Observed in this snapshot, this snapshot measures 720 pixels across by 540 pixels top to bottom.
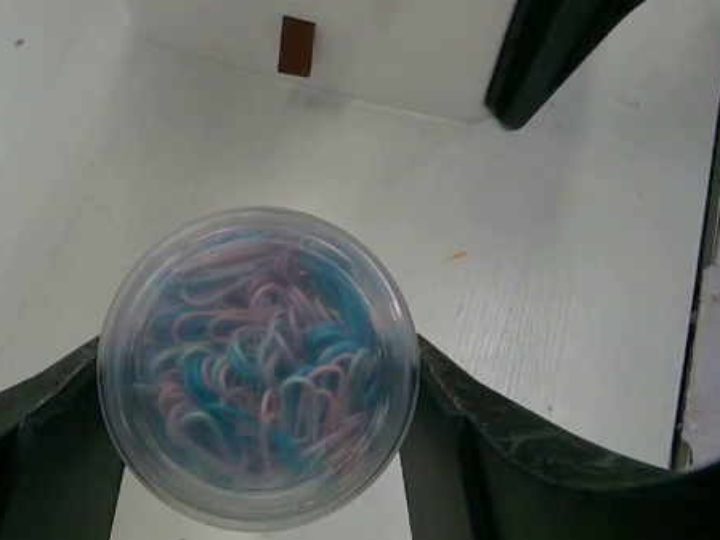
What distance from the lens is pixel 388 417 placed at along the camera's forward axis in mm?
116

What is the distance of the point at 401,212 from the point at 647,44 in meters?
0.22

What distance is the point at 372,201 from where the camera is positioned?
1.343 ft

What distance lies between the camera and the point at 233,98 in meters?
0.43

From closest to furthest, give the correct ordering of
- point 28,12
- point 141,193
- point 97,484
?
point 97,484 < point 141,193 < point 28,12

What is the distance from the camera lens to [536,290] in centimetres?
39.8

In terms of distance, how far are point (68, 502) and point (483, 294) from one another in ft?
1.06

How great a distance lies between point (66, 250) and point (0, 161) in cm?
8.4

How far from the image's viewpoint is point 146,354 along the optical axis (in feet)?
0.37

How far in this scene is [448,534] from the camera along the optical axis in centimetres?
9.9

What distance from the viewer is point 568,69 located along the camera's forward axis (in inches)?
4.95

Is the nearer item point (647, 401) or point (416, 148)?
point (647, 401)

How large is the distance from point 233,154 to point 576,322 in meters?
0.24

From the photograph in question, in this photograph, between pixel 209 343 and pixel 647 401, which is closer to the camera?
pixel 209 343

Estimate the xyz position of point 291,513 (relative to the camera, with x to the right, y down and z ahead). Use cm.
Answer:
(-1.3, 4.4, 11.3)

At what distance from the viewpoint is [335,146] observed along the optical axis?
420mm

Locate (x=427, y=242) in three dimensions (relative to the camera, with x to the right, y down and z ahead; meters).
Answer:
(0.041, -0.017, 0.403)

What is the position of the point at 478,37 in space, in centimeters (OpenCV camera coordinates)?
(6.5, -12.9, 35.7)

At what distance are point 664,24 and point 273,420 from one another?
0.47 m

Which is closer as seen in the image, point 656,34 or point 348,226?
point 348,226

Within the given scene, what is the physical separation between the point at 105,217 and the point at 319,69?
6.68 inches

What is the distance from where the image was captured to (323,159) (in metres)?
0.42

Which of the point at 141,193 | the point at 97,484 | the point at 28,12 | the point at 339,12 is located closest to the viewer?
the point at 97,484
